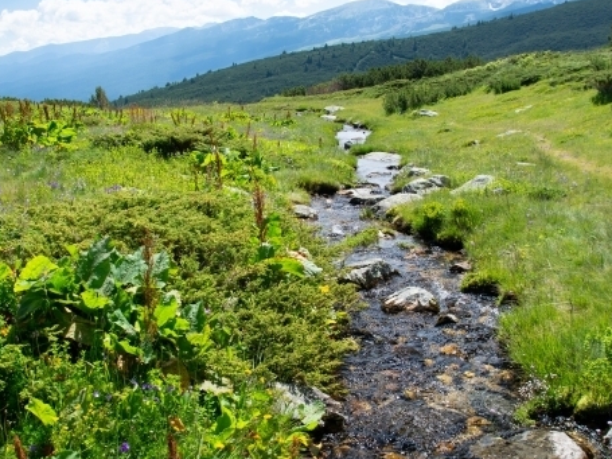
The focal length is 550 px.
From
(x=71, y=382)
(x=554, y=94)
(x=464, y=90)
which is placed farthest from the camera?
(x=464, y=90)

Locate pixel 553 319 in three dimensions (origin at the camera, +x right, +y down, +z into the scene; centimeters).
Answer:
(352, 128, 775)

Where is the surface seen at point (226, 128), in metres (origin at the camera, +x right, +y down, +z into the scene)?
(-3.21, -4.10, 22.56)

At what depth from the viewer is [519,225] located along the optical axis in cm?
1172

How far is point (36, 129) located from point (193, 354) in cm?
1396

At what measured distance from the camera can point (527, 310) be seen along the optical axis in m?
8.18

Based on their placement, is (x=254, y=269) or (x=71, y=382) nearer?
(x=71, y=382)

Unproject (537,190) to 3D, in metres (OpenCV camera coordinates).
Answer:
(6.04, -1.02, 14.22)

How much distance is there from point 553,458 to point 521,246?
231 inches

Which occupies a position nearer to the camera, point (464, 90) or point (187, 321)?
point (187, 321)

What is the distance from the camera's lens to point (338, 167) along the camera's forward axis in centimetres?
2022

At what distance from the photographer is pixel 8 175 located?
12508mm

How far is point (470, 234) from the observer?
1204cm

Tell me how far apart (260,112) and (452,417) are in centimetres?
3956

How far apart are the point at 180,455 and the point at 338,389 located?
2840 millimetres

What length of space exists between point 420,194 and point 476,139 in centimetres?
1089

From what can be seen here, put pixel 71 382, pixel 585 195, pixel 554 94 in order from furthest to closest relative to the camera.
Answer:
pixel 554 94, pixel 585 195, pixel 71 382

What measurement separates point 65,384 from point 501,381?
506 cm

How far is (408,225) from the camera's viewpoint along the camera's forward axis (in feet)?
44.1

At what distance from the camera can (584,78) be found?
36048 mm

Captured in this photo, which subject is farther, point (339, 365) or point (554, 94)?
point (554, 94)

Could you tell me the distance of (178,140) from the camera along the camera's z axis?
17750 mm

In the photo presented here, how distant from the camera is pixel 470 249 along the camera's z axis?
11.4m
